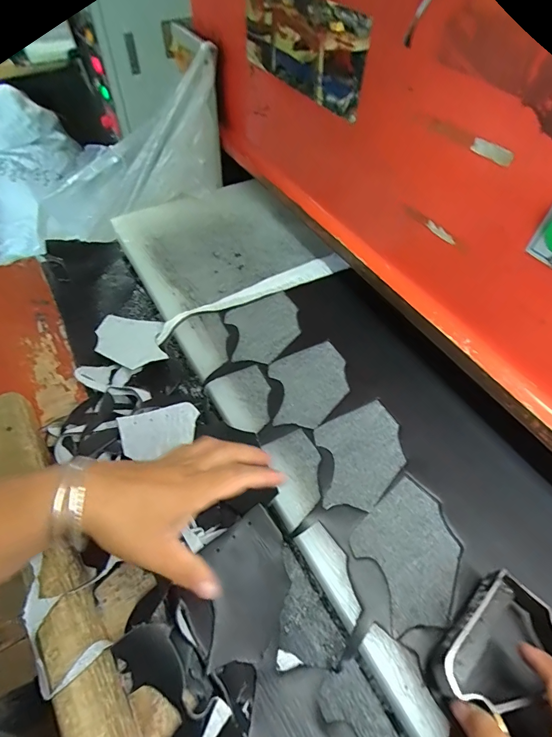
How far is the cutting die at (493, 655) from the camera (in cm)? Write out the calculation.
Endpoints: (505, 569), (506, 733)
Physical size ≈ 13.4 cm
Size in pixels = √((506 − 505)² + (733 − 569)²) = 164 px
Focal length ≈ 400 px
Distance = focal length × physical size ÷ size in pixels = 400 × 13.4 ÷ 164 = 32.7 cm
